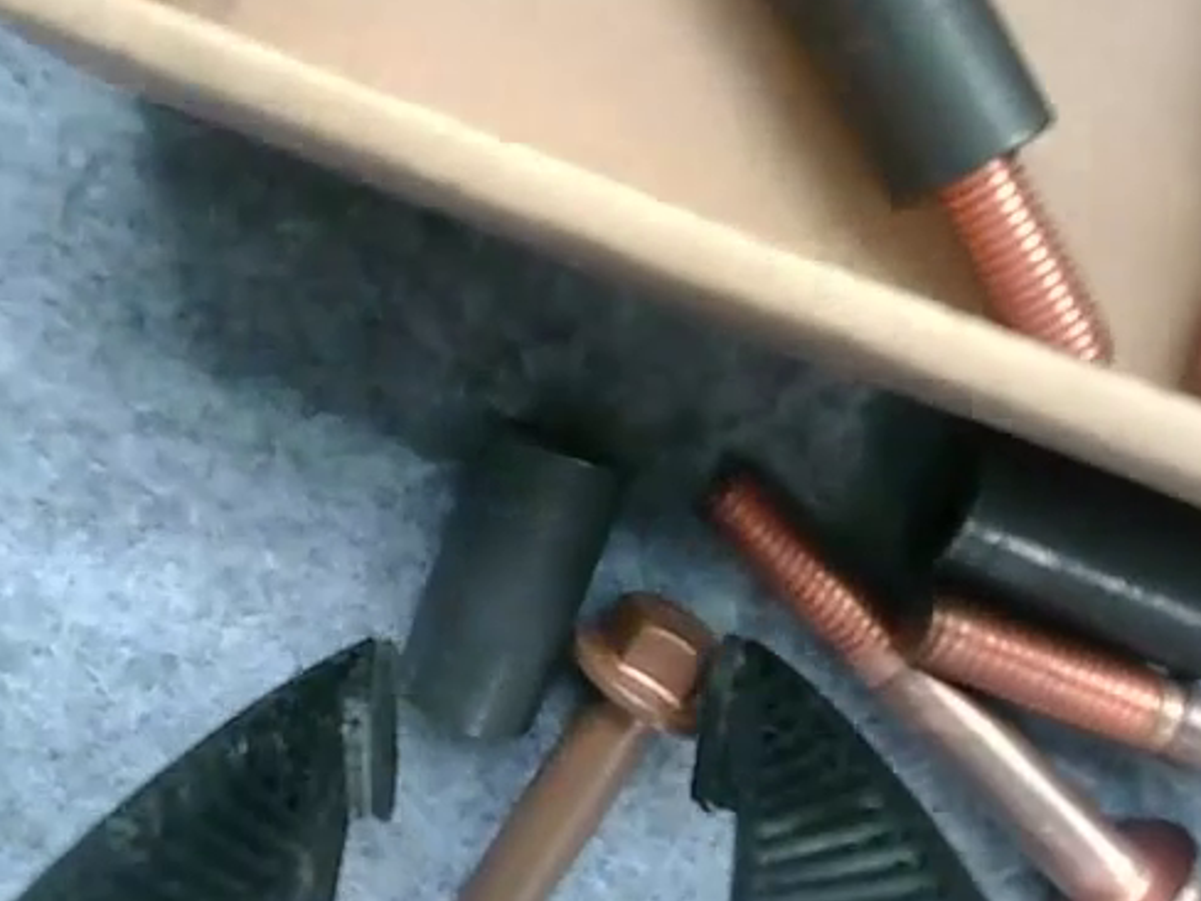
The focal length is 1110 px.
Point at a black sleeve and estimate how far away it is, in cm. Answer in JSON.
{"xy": [510, 582], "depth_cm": 12.4}
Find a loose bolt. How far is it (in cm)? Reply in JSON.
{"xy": [522, 840], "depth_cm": 13.3}
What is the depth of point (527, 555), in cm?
12.4
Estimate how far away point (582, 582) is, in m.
0.127
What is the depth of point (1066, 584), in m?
0.118
